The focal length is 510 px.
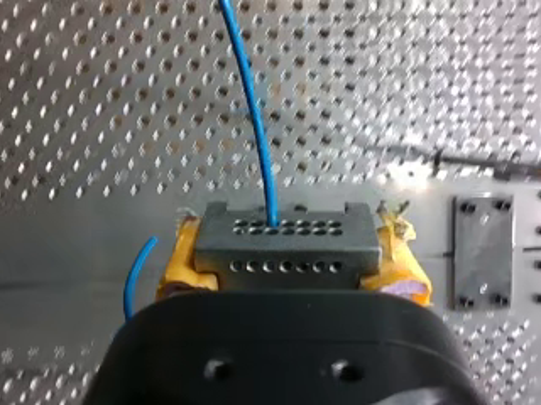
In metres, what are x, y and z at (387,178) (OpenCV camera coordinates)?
(0.100, -0.021, 0.431)

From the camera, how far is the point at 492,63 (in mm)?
424

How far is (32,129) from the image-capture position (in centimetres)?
40.8

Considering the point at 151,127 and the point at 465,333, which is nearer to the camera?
the point at 151,127

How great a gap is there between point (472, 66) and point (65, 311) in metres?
0.394

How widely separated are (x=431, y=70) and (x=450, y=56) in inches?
0.74

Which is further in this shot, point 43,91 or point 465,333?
point 465,333

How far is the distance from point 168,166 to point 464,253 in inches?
10.42

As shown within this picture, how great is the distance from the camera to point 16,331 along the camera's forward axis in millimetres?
425

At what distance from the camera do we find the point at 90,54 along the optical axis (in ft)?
1.319

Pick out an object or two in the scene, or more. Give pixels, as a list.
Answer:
- grey connector (283,237)

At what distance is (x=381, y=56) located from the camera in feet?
1.370

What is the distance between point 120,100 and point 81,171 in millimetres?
65

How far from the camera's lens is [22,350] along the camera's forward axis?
0.427 metres

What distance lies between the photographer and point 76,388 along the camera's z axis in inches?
17.06

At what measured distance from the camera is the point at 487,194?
0.436 metres

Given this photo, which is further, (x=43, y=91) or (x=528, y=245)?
(x=528, y=245)

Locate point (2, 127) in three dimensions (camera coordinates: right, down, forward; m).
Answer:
(-0.208, -0.058, 0.408)
